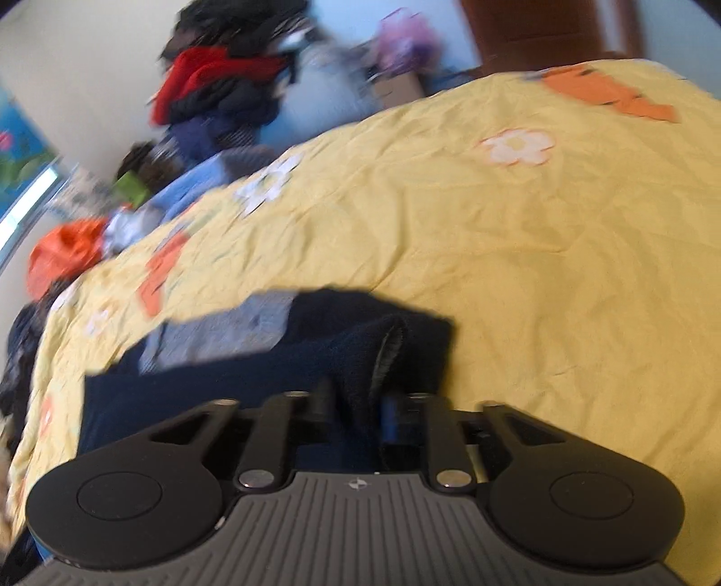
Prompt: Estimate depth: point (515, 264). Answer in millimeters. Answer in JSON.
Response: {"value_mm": 178}

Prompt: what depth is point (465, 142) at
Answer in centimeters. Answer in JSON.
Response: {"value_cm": 26.4}

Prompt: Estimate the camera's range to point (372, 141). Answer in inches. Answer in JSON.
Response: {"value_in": 12.9}

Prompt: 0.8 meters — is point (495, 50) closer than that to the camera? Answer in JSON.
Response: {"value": false}

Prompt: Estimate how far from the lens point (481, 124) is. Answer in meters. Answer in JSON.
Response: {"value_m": 0.269}

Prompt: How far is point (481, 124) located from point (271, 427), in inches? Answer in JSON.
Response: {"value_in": 12.2}

